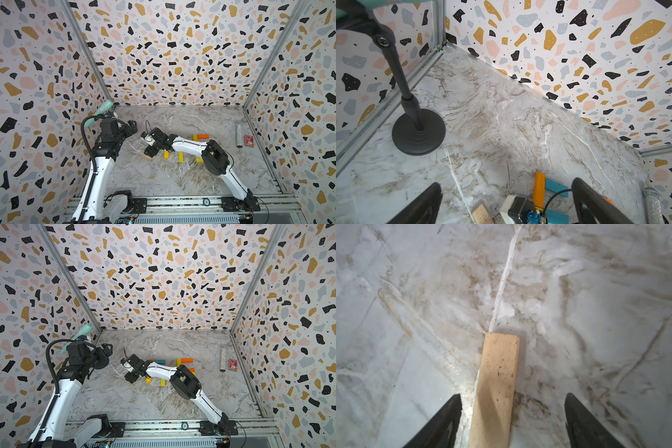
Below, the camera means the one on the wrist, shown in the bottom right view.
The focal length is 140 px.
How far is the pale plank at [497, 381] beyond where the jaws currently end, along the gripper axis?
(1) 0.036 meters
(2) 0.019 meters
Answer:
2
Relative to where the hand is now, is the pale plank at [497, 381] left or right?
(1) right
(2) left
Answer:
2
